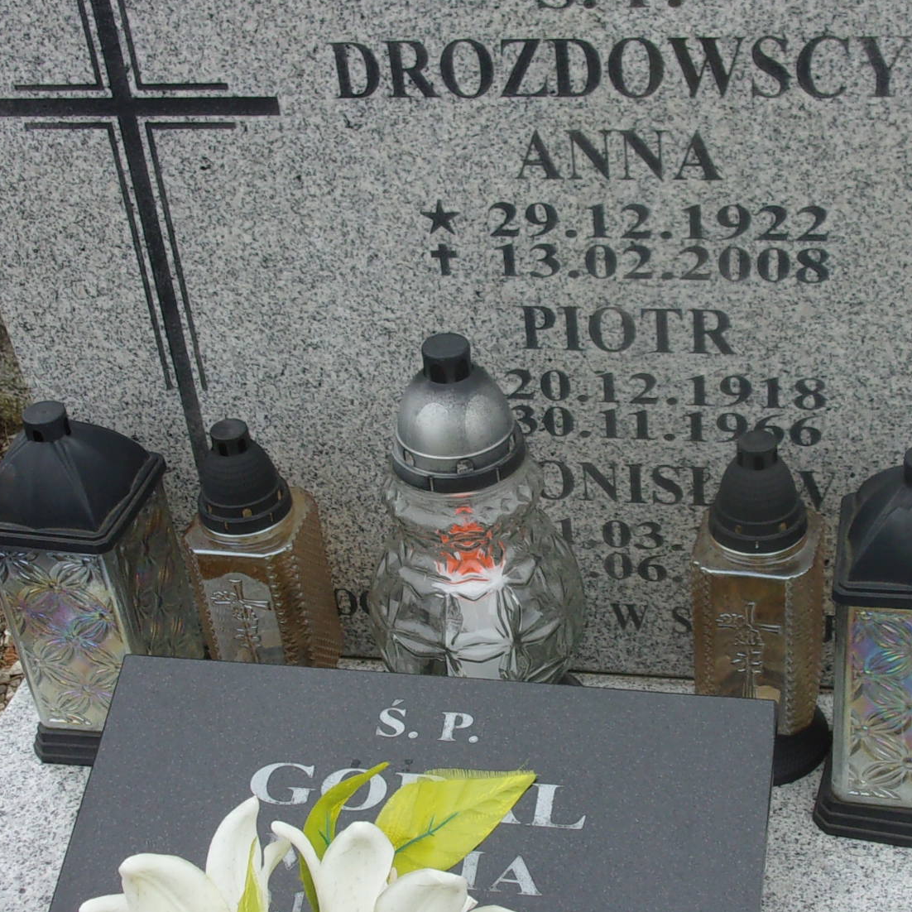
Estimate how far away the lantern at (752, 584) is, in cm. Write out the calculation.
Opposite edges: (761, 426), (774, 782)
Actual span ~ 27.9 cm
Span in the image = sqrt((774 - 761)**2 + (782 - 426)**2) = 356 px
Focal length ~ 1740 px
Distance from the camera = focal length * actual span / span in the image = 1740 * 27.9 / 356 = 136.4 cm
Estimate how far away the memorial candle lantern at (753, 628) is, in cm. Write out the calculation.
Opposite edges: (759, 427), (775, 784)
Actual span ~ 28.0 cm
Span in the image = sqrt((775 - 759)**2 + (784 - 427)**2) = 357 px
Distance from the camera = focal length * actual span / span in the image = 1740 * 28.0 / 357 = 136.5 cm
